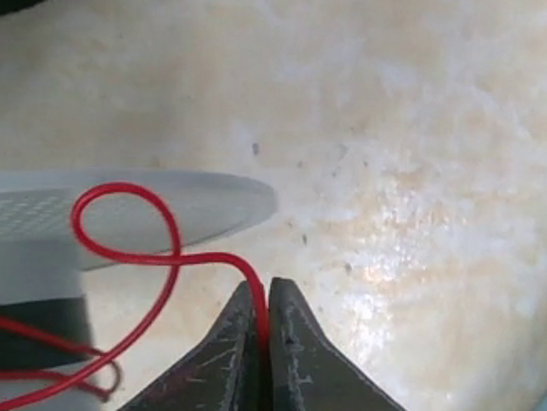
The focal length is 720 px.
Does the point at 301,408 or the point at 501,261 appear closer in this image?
the point at 301,408

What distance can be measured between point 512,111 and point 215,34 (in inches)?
6.61

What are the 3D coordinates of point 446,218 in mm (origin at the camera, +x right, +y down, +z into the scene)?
(97, 7, 402)

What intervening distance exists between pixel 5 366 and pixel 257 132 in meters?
0.238

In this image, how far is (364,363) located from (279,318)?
30.9 cm

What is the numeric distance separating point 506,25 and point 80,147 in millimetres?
239

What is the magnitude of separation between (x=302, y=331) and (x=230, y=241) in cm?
29.0

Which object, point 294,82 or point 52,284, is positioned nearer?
point 52,284

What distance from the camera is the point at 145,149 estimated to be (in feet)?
1.280

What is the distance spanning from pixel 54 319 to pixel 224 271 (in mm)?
220

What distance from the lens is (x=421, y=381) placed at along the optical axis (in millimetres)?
416

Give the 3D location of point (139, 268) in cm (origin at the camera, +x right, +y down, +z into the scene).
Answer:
(-7.3, 3.4, 39.9)

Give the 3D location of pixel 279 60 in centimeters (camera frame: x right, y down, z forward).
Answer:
(0.3, -7.7, 38.5)

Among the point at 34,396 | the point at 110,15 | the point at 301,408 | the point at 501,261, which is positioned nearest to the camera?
the point at 301,408

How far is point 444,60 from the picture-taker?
0.389 m

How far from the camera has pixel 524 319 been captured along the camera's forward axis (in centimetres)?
41.3

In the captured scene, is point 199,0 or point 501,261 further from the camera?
point 501,261

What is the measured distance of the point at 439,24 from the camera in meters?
0.386

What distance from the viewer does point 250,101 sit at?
1.273ft

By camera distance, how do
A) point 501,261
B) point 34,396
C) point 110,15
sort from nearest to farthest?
1. point 34,396
2. point 110,15
3. point 501,261

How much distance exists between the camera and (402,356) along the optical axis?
41.3 cm

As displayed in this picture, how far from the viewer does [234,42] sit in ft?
1.257

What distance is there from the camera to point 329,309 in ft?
1.336
